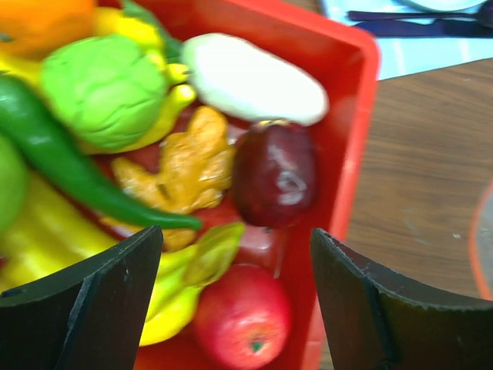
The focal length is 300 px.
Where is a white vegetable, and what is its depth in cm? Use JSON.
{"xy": [236, 77], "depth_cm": 22.7}
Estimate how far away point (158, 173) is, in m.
0.247
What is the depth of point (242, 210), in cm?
23.2
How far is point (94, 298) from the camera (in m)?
0.085
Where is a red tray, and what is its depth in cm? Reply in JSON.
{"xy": [340, 54], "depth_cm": 23.5}
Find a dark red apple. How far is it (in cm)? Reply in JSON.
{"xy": [242, 320], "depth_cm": 21.1}
